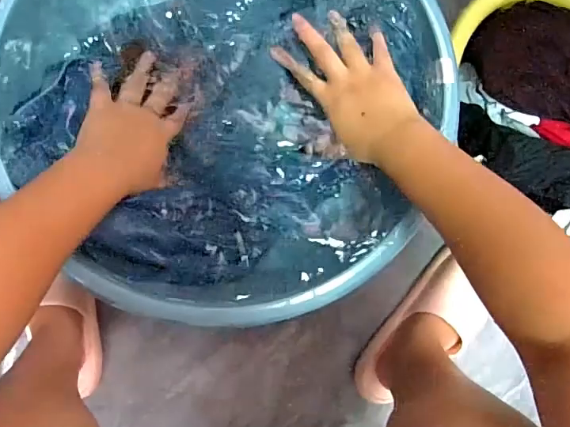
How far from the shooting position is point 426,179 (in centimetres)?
37.6

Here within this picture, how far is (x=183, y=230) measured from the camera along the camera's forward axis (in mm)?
439

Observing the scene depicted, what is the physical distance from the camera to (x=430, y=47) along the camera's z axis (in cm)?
45.9

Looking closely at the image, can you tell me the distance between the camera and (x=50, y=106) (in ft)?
1.349

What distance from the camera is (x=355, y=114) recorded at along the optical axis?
0.435 metres

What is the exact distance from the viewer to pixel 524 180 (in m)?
0.520

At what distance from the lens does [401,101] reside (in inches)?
16.72

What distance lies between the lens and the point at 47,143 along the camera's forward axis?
0.411m
